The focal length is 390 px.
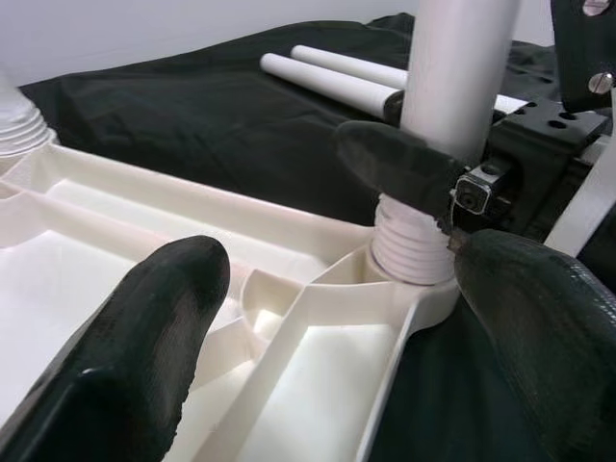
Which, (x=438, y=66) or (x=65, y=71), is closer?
(x=438, y=66)

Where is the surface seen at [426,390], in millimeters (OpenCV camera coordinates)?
(62, 87, 210)

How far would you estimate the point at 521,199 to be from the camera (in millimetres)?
136

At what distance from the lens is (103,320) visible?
2.39 inches

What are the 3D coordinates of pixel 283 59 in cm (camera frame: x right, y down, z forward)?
(-3.7, -22.4, 52.4)

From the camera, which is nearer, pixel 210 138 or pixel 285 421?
pixel 285 421

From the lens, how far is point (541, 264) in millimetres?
73

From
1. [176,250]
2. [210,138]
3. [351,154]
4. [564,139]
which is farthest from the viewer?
[210,138]

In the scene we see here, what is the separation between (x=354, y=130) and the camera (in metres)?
0.174

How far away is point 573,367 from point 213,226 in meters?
0.252

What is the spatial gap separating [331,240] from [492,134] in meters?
0.130

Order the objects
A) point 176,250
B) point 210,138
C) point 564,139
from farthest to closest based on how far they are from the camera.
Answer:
point 210,138
point 564,139
point 176,250

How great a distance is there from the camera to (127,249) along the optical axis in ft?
0.894

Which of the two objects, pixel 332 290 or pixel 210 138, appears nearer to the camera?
pixel 332 290

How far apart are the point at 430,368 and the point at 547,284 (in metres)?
0.168

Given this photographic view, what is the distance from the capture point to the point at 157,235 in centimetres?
26.2

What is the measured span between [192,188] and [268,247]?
70mm

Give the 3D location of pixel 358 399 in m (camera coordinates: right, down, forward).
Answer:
(0.023, 0.084, 0.190)

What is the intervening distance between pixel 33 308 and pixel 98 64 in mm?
348

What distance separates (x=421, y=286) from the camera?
212 millimetres

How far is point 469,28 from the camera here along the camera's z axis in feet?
0.459

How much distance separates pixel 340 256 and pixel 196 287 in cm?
18.3

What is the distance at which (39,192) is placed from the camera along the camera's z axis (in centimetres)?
29.7
